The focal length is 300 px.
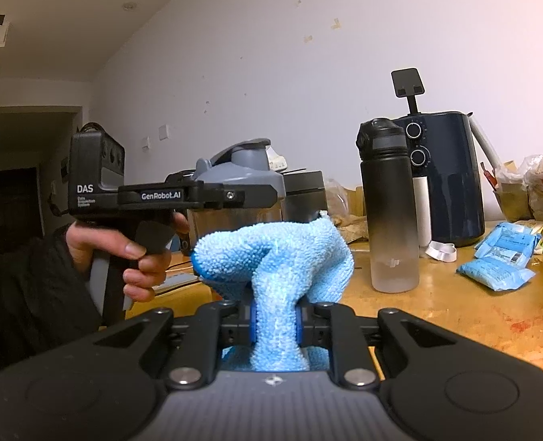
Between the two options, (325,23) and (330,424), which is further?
(325,23)

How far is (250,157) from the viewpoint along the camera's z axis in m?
0.266

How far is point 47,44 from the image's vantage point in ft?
5.285

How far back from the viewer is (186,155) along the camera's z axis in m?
1.651

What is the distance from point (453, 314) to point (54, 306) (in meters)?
0.432

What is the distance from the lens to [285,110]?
1.243m

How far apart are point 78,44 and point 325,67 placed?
2164mm

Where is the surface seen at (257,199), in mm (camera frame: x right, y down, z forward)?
(-12, -17, 245)

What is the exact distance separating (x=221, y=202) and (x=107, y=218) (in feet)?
0.375

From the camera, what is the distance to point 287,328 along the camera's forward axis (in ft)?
0.322

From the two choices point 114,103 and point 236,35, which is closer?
point 236,35

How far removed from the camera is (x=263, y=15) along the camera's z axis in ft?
3.989

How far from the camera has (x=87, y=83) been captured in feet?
7.954

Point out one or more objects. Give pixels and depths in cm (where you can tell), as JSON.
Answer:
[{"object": "dark air fryer", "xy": [445, 172], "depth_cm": 54.0}, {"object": "bunched light-blue cloth", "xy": [274, 256], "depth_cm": 10.9}, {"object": "black water bottle", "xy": [389, 208]}, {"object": "wooden table", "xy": [474, 328], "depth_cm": 24.2}]

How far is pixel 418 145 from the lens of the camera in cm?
55.2

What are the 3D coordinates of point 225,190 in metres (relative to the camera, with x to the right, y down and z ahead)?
(-0.036, -0.023, 0.230)

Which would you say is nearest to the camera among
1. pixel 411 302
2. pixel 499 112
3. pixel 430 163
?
pixel 411 302

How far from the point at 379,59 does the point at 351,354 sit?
3.869 feet
